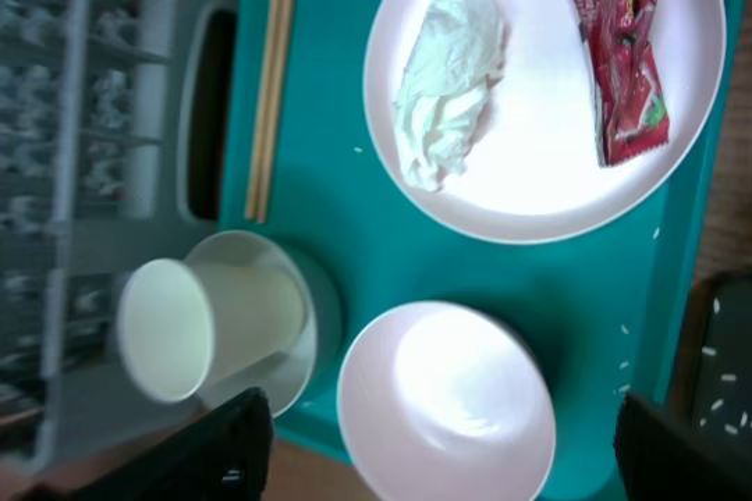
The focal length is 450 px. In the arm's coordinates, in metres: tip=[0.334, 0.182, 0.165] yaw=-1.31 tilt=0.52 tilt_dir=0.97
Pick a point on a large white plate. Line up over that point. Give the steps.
Large white plate: pixel (534, 195)
Going straight down, the gripper lands at: (549, 297)
Offset right in the image ≈ -0.008 m
Offset up in the image ≈ 0.058 m
Image right, in the arm's axes = (cos(yaw), sin(yaw)) = (cos(-1.31), sin(-1.31)) = (0.258, -0.966)
Image up, in the arm's axes = (-sin(yaw), cos(yaw)) = (0.966, 0.258)
Move = offset right × image right + offset up × image up = -0.008 × (0.258, -0.966) + 0.058 × (0.966, 0.258) = (0.054, 0.023) m
New position = tip + move = (0.334, 0.182) + (0.054, 0.023) = (0.388, 0.205) m
Distance to move = √(0.054² + 0.023²) = 0.059 m
Lined up to begin with (within 0.02 m)? 0.059 ≥ 0.02, so no
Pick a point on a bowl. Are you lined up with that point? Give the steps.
Bowl: pixel (443, 398)
Going straight down, the gripper lands at: (549, 297)
Offset right in the image ≈ -0.060 m
Offset up in the image ≈ -0.064 m
Image right, in the arm's axes = (cos(yaw), sin(yaw)) = (cos(-1.31), sin(-1.31)) = (0.258, -0.966)
Image up, in the arm's axes = (-sin(yaw), cos(yaw)) = (0.966, 0.258)
Move = offset right × image right + offset up × image up = -0.060 × (0.258, -0.966) + (-0.064) × (0.966, 0.258) = (-0.077, 0.041) m
New position = tip + move = (0.334, 0.182) + (-0.077, 0.041) = (0.257, 0.223) m
Distance to move = √((-0.077)² + 0.041²) = 0.087 m
Lined up (within 0.02 m)? 0.087 ≥ 0.02, so no
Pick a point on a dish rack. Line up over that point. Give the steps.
Dish rack: pixel (98, 78)
Going straight down, the gripper lands at: (549, 297)
Offset right in the image ≈ -0.249 m
Offset up in the image ≈ 0.125 m
Image right, in the arm's axes = (cos(yaw), sin(yaw)) = (cos(-1.31), sin(-1.31)) = (0.258, -0.966)
Image up, in the arm's axes = (-sin(yaw), cos(yaw)) = (0.966, 0.258)
Move = offset right × image right + offset up × image up = -0.249 × (0.258, -0.966) + 0.125 × (0.966, 0.258) = (0.057, 0.273) m
New position = tip + move = (0.334, 0.182) + (0.057, 0.273) = (0.391, 0.455) m
Distance to move = √(0.057² + 0.273²) = 0.279 m
Lined up to begin with (within 0.02 m)? 0.279 ≥ 0.02, so no
